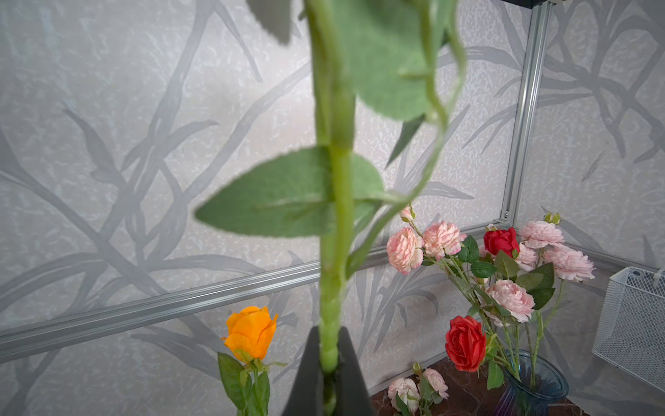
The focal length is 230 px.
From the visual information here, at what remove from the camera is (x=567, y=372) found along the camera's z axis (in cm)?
65.9

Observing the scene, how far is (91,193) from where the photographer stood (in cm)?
34.9

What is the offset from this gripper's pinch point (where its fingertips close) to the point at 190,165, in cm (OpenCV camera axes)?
(-23.7, -11.7, 29.9)

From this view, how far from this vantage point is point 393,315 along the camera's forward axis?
0.67 metres

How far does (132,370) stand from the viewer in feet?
1.38

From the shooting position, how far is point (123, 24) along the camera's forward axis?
325 mm

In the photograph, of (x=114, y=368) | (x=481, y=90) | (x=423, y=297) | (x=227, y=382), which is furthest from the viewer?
(x=423, y=297)

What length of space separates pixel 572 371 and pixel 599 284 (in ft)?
0.84

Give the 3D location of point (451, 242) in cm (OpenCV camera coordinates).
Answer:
(21.4, 5.9, 41.5)

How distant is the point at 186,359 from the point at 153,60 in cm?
49.6

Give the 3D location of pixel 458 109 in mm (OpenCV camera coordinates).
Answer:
(326, -233, 595)

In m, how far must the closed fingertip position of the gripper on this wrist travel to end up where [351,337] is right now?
0.59

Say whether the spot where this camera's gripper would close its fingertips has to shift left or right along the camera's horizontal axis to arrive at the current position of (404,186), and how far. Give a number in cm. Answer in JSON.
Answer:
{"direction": "right", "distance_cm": 18.3}

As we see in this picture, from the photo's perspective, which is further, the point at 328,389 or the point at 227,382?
the point at 227,382

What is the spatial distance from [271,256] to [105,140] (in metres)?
0.32

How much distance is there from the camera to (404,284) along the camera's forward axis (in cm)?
65.6

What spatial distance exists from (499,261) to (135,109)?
0.67 meters

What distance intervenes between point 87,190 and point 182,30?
0.27 meters

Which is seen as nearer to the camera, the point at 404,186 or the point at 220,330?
the point at 220,330

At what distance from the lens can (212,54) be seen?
1.225ft

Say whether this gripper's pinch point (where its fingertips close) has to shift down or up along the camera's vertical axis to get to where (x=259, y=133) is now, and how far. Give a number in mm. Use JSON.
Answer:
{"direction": "up", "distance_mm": 176}

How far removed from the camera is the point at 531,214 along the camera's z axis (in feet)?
2.28

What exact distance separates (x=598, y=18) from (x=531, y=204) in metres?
0.43

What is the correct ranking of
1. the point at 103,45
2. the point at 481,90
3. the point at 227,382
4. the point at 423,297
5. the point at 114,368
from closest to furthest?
the point at 227,382 → the point at 103,45 → the point at 114,368 → the point at 481,90 → the point at 423,297

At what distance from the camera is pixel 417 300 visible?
690mm

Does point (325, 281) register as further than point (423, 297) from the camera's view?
No

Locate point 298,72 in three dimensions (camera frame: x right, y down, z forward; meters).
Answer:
(-0.060, -0.233, 0.430)
